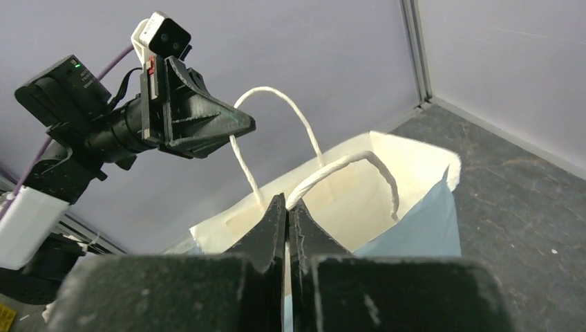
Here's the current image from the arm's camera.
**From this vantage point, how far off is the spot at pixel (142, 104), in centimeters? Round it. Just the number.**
30

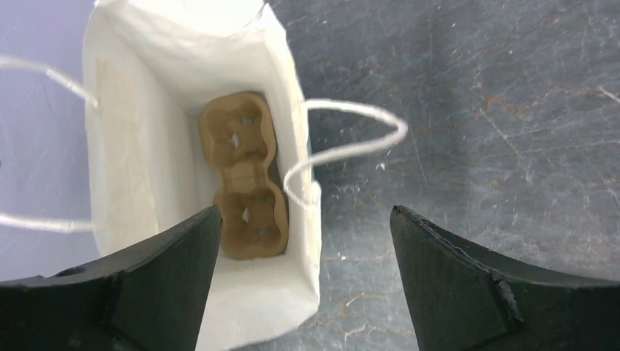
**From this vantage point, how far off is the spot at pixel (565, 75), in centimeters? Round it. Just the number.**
28

